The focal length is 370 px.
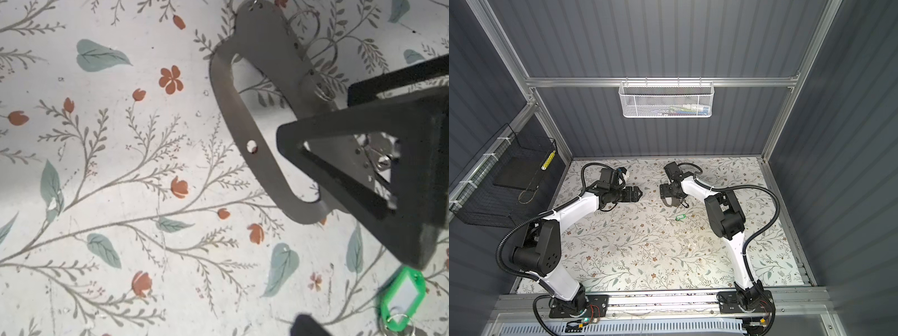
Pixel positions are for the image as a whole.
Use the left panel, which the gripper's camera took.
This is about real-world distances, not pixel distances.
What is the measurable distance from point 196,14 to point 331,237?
0.16m

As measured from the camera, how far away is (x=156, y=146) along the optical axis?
212 mm

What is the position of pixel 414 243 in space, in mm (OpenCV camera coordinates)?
(70, 26, 175)

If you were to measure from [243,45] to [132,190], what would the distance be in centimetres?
11.9

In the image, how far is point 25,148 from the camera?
17.1cm

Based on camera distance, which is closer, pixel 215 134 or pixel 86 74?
pixel 86 74

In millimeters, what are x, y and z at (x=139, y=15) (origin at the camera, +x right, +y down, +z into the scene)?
(-50, -86, 214)

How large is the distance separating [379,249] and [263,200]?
95 millimetres

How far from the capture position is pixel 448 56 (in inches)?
9.55

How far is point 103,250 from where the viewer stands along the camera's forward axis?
0.623 feet

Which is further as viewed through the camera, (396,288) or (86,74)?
(396,288)

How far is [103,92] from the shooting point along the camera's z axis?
0.645ft

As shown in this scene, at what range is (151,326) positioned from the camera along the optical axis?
20.1 cm

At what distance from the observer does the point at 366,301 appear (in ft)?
0.93

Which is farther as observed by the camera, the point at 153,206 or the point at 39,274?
the point at 153,206

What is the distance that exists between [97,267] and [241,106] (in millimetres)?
128

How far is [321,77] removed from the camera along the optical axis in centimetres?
28.6
